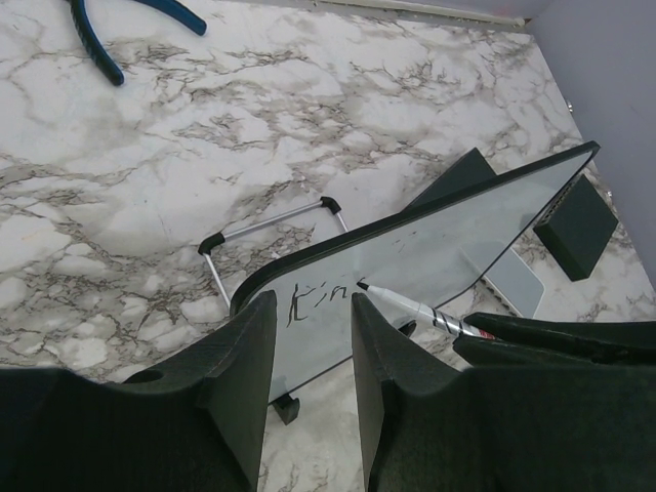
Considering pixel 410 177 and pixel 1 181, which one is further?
pixel 410 177

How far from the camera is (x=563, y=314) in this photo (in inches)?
21.74

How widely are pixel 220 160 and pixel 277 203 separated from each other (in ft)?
0.225

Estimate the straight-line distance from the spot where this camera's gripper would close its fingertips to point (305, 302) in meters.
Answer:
0.053

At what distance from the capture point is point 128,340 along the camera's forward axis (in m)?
0.312

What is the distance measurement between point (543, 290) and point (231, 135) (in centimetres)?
42.7

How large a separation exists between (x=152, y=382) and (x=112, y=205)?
1.031 feet

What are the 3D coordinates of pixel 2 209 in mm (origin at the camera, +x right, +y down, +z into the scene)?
(-249, -31, 300)

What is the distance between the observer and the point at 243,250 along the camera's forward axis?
0.375 metres

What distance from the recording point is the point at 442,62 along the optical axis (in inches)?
23.76

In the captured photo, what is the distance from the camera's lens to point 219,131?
402 millimetres

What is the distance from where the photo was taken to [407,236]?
0.212 metres

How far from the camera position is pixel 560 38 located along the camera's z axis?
756 mm

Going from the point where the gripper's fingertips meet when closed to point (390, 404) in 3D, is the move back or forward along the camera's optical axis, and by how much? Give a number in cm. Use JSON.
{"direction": "back", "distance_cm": 8.6}

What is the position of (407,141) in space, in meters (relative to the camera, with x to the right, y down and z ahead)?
(0.098, -0.140, 0.517)

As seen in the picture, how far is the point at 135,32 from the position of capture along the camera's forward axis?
1.289ft

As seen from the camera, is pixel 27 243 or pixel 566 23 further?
pixel 566 23

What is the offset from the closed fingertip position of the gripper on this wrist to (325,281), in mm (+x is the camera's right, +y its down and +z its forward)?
(4, -4, 45)

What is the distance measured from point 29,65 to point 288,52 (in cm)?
25.8

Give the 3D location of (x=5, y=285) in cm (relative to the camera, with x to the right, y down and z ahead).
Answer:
(-23.6, 2.5, 28.7)

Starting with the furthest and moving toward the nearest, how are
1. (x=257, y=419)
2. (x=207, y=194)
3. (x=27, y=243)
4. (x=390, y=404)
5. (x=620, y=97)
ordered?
(x=620, y=97), (x=207, y=194), (x=27, y=243), (x=257, y=419), (x=390, y=404)

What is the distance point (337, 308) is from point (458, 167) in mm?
342

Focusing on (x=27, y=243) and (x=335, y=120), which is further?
(x=335, y=120)

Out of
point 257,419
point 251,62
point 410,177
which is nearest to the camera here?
point 257,419

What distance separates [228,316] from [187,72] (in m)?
0.251

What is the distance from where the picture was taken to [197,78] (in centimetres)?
40.9

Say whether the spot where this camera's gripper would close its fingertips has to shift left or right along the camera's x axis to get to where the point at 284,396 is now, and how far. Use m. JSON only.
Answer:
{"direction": "left", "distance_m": 0.033}
